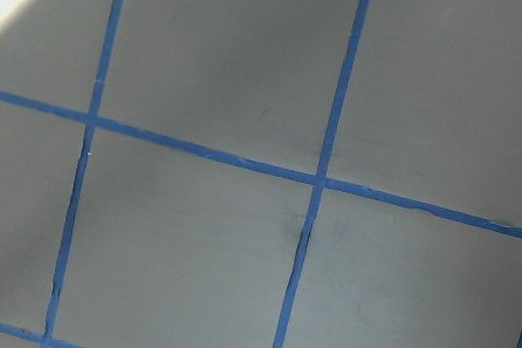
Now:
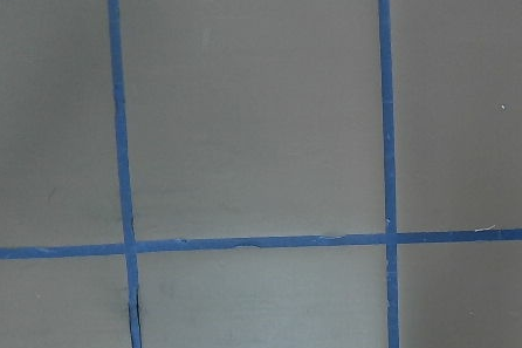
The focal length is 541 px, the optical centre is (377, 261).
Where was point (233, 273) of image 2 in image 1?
[403, 231]
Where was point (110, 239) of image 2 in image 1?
[304, 168]
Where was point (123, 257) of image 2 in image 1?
[310, 187]
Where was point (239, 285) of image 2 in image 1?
[404, 242]
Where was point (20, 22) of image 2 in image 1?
out of view
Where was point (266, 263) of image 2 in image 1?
[435, 230]
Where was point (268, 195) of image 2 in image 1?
[457, 171]
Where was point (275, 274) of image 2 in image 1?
[440, 243]
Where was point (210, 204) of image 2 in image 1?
[402, 164]
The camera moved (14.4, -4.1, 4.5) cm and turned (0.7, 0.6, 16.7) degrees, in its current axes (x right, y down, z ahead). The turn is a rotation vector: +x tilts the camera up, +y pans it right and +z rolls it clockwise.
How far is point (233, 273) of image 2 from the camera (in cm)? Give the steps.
In image 1: (403, 231)
Lens distortion: small
Corrected for the turn = (403, 231) rotated by (-0.7, -0.6, -16.7) degrees = (389, 232)
Shift in x = 389 - 233 = 156 px
Pixels from centre = 389 - 377 = 12 px
Depth = (focal length * move right - pixels from centre * move ahead) / shift = (541 * 14.4 - 12 * 4.5) / 156 = (7790.4 - 54) / 156 = 7736.4 / 156 = 49.6 cm
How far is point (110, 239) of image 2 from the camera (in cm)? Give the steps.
In image 1: (304, 168)
Lens distortion: small
Corrected for the turn = (304, 168) rotated by (-0.7, -0.6, -16.7) degrees = (276, 200)
Shift in x = 276 - 110 = 166 px
Pixels from centre = 276 - 377 = -101 px
Depth = (focal length * move right - pixels from centre * move ahead) / shift = (541 * 14.4 - (-101) * 4.5) / 166 = (7790.4 - (-454.5)) / 166 = 8244.9 / 166 = 49.7 cm
